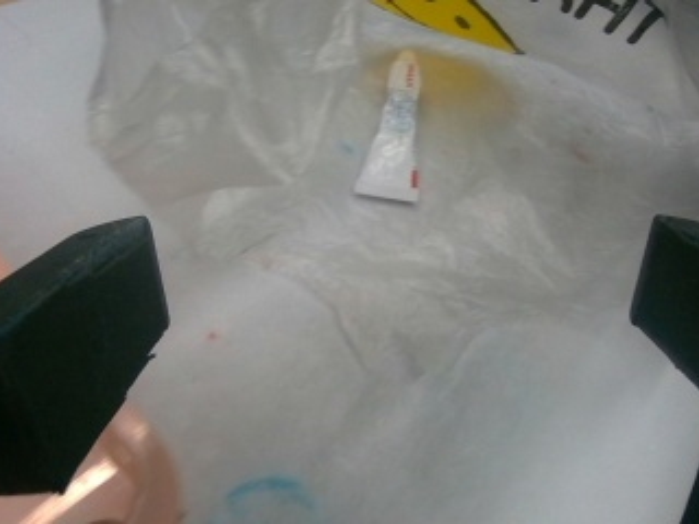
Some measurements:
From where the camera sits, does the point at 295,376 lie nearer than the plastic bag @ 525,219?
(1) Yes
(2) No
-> (1) Yes
